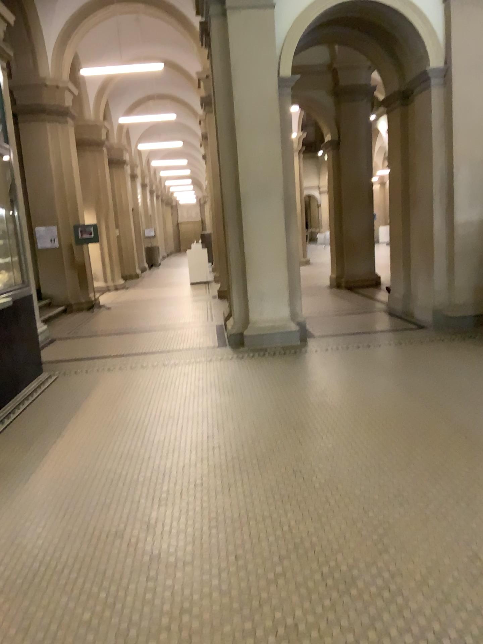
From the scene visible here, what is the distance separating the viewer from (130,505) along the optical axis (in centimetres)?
294

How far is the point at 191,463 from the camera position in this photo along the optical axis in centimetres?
344

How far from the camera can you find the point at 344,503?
9.20ft

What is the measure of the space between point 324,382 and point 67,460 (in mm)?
2369

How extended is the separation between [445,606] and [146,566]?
1253 mm

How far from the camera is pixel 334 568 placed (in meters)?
2.29

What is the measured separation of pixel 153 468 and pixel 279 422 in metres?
1.06

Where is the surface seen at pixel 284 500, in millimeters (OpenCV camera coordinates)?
(224, 968, 2879)

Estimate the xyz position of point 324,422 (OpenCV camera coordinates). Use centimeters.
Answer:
(61, 76, 396)

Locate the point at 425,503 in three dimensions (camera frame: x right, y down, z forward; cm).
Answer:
(93, 93, 274)

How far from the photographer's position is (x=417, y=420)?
3896 mm

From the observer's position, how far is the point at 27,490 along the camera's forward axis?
10.6ft

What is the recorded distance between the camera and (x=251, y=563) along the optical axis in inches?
93.0

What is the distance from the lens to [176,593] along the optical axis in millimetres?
2201

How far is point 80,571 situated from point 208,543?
1.92 ft

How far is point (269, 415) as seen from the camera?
4207mm
